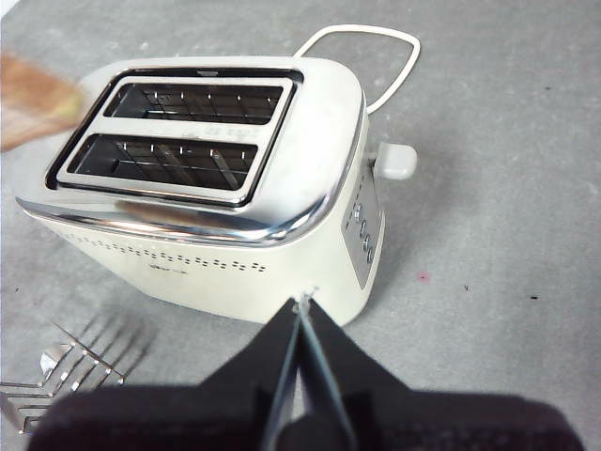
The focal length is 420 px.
Work out how far the lever at x=394, y=161 is from the camera's viewpoint. I need it in inches. 12.1 inches.
camera to the bread at x=32, y=107 distance pls
I need it in inches. 7.9 inches.
At what distance from the camera does the spot at x=46, y=102 appear, in inches? 8.0 inches.
Depth to the spot at x=190, y=130, please. I need it in inches. 11.5 inches.
For this image, determine the depth of the spot at x=342, y=180. I need it in inches. 9.9 inches.
Order the spot at x=128, y=76 and the spot at x=494, y=57 by distance to the camera: which is closest? The spot at x=128, y=76.
Tell me the distance from the viewpoint to the spot at x=158, y=194. I need it in inches. 10.6 inches.
